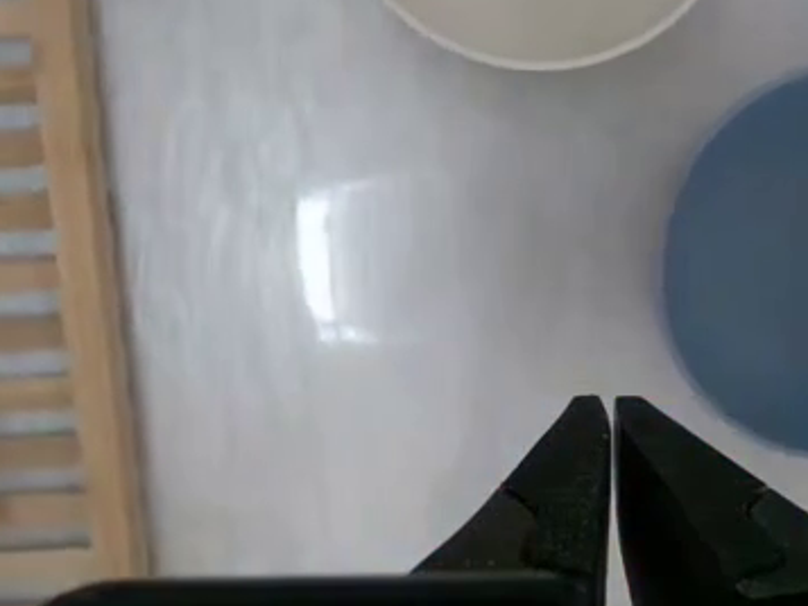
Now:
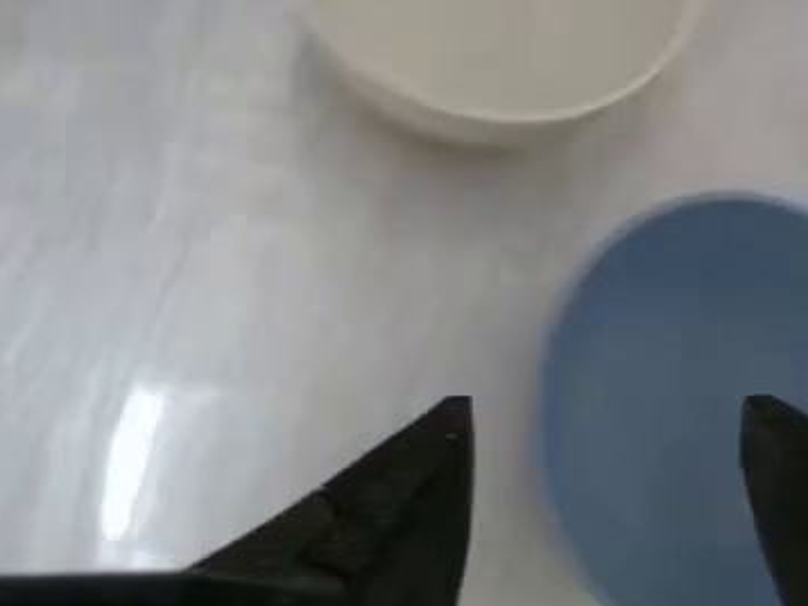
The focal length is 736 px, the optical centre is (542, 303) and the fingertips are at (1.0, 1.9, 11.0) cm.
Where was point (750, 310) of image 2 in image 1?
out of view
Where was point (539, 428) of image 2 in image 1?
[669, 307]
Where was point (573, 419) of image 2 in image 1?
[698, 286]
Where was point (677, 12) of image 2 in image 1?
out of view
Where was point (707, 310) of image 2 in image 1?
out of view
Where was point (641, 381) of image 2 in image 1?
[755, 241]
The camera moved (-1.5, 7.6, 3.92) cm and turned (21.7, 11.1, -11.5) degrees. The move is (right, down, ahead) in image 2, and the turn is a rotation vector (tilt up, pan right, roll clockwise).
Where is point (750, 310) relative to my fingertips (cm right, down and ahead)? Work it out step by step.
Same point in image 1: out of view, so can't triangulate
Depth ≈ 29.0 cm
Right of the camera = (x − centre x) × depth / focal length = (750 − 542) × 29.0 / 736 = 8.2 cm
Down from the camera = (y − centre y) × depth / focal length = (310 − 303) × 29.0 / 736 = 0.3 cm
Offset = (right, down, depth) − fingertips = (8.2, 0.3, 29.0) − (1.0, 1.9, 11.0) = (7.2, -1.6, 18.0) cm
Between the fingers? no
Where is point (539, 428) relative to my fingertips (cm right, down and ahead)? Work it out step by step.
Same point in image 1: (669, 307)
Lens distortion: small
With the camera's turn undone = (669, 307) rotated by (-21.7, -11.1, 11.5) degrees = (496, 610)
Parallax in y = 610 − 428 = 182 px
Pixels from centre = 610 − 303 = 307 px
Depth = (focal length × move down − pixels from centre × move ahead) / parallax = (736 × 7.6 − 307 × 3.92) / 182 = (5593.6 − 1203.44) / 182 = 4390.16 / 182 = 24.1 cm
Right of the camera = (x − centre x) × depth / focal length = (539 − 542) × 24.1 / 736 = -0.1 cm
Down from the camera = (y − centre y) × depth / focal length = (428 − 303) × 24.1 / 736 = 4.1 cm
Offset = (right, down, depth) − fingertips = (-0.1, 4.1, 24.1) − (1.0, 1.9, 11.0) = (-1.1, 2.2, 13.1) cm
Between the fingers? no
